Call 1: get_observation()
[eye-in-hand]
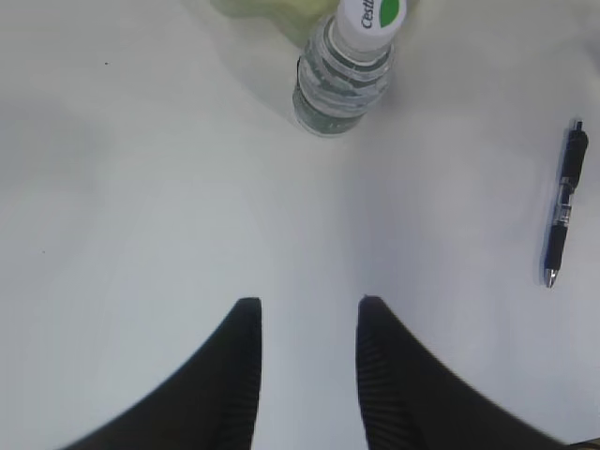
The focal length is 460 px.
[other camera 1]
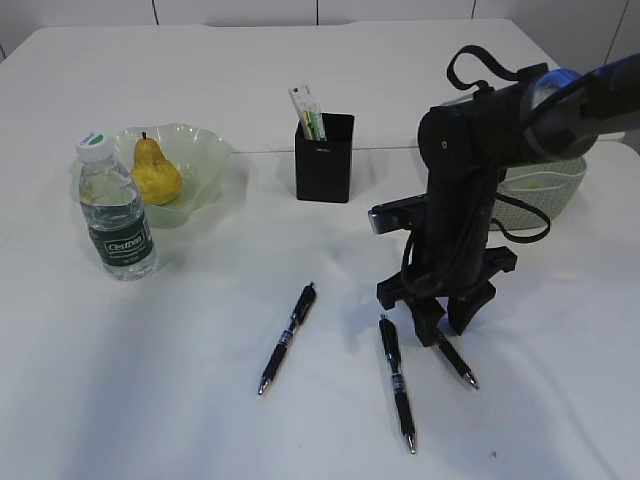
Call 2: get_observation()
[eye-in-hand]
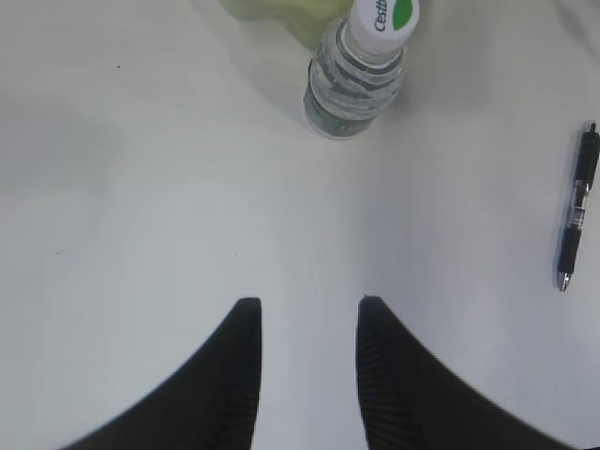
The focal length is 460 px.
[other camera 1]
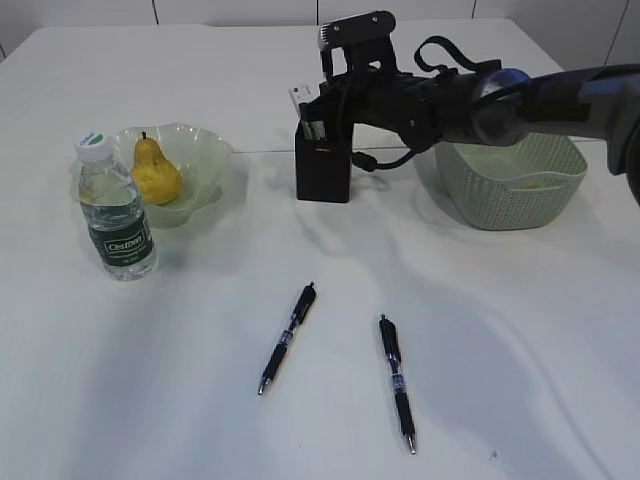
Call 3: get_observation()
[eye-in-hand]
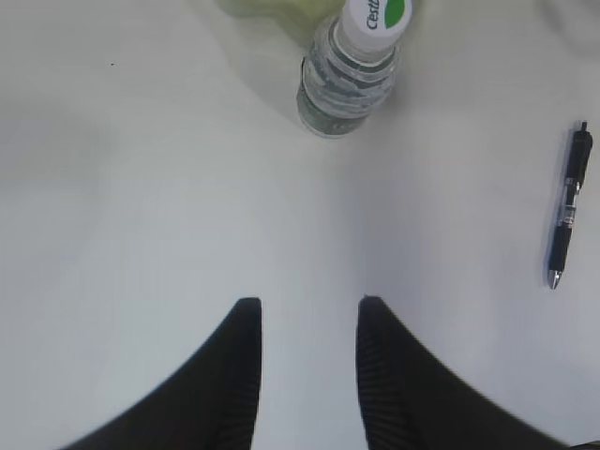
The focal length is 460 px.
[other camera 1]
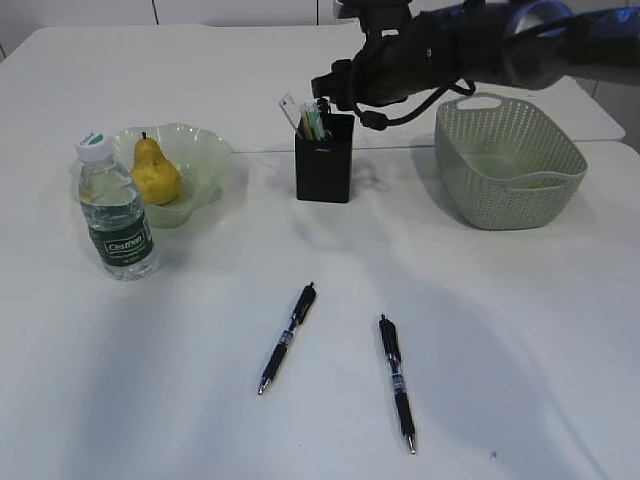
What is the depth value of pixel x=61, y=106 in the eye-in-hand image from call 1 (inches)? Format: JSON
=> {"answer_in": 15.1}
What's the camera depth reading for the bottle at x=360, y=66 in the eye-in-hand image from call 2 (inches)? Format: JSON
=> {"answer_in": 10.0}
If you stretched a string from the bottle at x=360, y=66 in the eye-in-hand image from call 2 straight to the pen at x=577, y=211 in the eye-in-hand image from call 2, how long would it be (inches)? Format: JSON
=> {"answer_in": 10.4}
